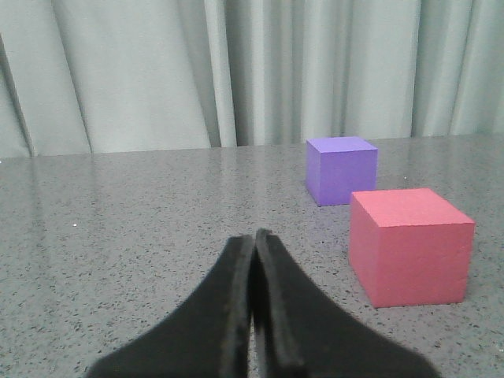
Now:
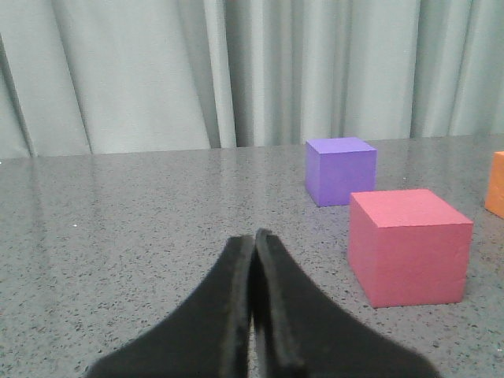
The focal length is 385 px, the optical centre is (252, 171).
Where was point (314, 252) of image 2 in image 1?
[315, 252]
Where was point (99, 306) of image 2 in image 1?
[99, 306]
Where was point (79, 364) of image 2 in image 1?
[78, 364]
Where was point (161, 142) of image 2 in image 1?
[161, 142]
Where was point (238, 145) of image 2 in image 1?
[238, 144]
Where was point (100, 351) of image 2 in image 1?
[100, 351]
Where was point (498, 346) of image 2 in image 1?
[500, 347]
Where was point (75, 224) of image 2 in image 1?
[74, 224]
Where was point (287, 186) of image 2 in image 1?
[288, 185]
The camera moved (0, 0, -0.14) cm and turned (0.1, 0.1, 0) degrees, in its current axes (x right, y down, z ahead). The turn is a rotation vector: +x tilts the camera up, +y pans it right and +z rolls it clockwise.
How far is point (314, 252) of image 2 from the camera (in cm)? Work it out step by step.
In image 1: (315, 252)
Lens distortion: small
Corrected for the turn = (315, 252) rotated by (-0.1, -0.1, 0) degrees = (314, 253)
Parallax in y = 253 - 252 = 1 px, too small to triangulate
Depth ≈ 32.4 cm
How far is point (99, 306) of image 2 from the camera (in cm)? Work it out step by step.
In image 1: (99, 306)
Lens distortion: small
Corrected for the turn = (99, 306) rotated by (-0.1, -0.1, 0) degrees = (98, 307)
Parallax in x = 98 - 99 = -1 px, too small to triangulate
Depth ≈ 26.7 cm
